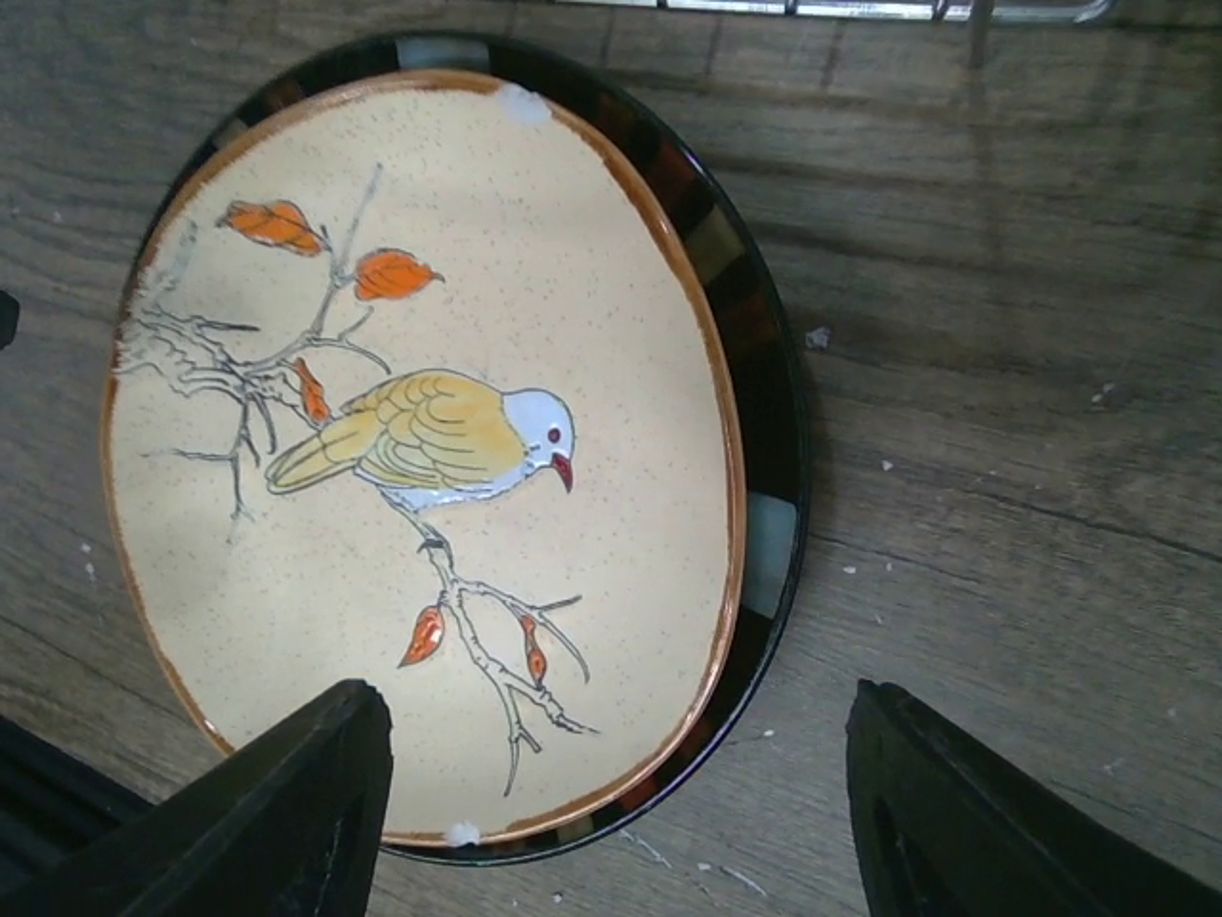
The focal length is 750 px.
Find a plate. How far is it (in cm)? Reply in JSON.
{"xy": [426, 449], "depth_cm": 20.5}
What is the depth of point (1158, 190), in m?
0.155
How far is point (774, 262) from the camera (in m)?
0.186
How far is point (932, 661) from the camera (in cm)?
17.9
